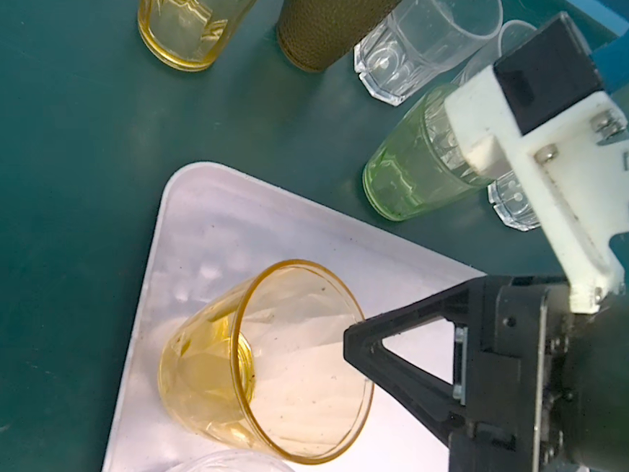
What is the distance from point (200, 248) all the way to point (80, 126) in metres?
0.098

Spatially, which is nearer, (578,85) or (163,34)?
(578,85)

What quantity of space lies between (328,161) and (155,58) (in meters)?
0.141

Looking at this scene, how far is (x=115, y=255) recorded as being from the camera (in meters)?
0.269

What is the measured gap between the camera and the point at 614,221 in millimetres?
179

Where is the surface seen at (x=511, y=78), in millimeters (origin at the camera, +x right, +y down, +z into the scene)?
(65, -48, 178)

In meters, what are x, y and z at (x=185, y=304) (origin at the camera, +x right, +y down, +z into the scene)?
(-0.077, 0.039, 0.277)

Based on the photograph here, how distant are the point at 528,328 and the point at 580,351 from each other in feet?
0.076

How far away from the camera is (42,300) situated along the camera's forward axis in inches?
9.45

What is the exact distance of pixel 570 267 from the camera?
0.574 ft

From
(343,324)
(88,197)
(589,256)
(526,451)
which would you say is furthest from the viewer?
(88,197)

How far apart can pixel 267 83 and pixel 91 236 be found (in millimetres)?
176

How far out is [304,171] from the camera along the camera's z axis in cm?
36.4

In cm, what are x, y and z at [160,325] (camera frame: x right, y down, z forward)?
(-8.9, 4.9, 26.5)

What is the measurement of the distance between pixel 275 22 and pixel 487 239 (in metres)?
0.249

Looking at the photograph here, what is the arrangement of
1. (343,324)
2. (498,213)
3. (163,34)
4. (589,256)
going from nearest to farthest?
(589,256) → (343,324) → (163,34) → (498,213)

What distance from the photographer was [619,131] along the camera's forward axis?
0.183 metres

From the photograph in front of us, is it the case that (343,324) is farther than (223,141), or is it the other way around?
(223,141)

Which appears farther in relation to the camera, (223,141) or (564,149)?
(223,141)

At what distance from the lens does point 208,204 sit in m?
0.307

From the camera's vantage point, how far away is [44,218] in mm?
255

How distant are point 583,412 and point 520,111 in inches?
3.73

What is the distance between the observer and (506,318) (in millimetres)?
168
